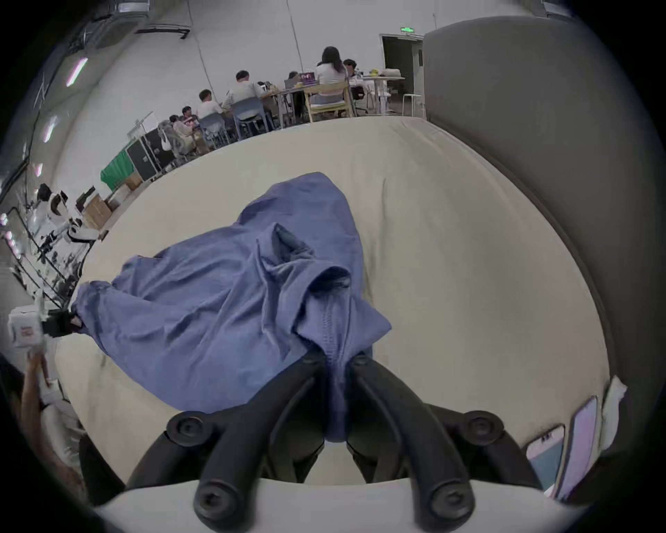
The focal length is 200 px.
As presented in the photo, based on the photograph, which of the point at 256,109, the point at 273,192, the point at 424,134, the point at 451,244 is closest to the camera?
the point at 451,244

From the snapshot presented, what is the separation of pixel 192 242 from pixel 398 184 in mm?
444

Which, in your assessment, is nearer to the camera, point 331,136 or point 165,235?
point 165,235

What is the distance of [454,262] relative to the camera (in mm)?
248

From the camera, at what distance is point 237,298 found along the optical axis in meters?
0.193

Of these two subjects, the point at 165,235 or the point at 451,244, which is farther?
the point at 165,235

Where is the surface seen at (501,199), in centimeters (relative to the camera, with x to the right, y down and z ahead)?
(38.4, -15.4, 32.4)

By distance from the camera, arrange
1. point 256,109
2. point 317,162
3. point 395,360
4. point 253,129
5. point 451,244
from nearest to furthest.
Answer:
point 395,360, point 451,244, point 317,162, point 256,109, point 253,129

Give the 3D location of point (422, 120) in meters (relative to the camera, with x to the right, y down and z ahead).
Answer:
(0.467, -0.767, 0.778)

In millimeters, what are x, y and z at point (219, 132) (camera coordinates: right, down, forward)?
(-1895, -2249, 2432)

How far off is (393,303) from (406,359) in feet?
0.227

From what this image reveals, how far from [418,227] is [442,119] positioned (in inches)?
31.26

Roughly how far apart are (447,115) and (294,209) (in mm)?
838

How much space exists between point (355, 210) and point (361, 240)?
0.077m

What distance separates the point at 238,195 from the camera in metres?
0.460

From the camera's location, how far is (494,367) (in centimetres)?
15.5

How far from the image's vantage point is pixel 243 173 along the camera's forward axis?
55.8 cm

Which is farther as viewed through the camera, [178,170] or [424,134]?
[178,170]

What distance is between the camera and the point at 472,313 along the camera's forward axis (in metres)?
0.200

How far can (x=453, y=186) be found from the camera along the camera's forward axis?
1.198ft

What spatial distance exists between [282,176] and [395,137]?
433 millimetres

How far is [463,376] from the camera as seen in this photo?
0.525ft

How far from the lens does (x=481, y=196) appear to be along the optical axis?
334 mm
